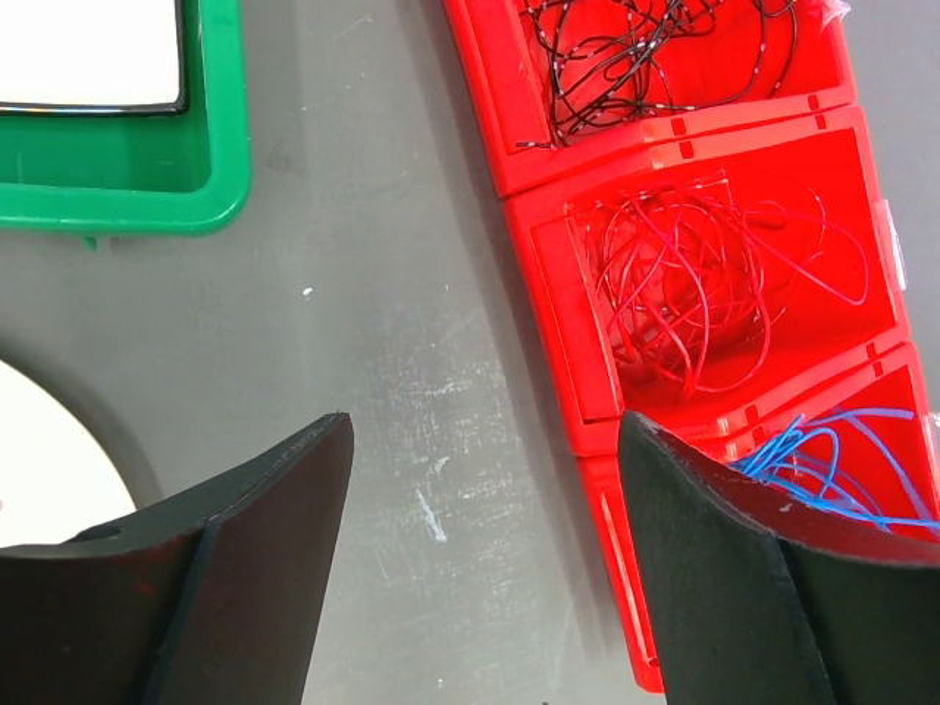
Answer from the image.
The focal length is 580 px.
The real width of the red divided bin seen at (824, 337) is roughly 0.118 meters.
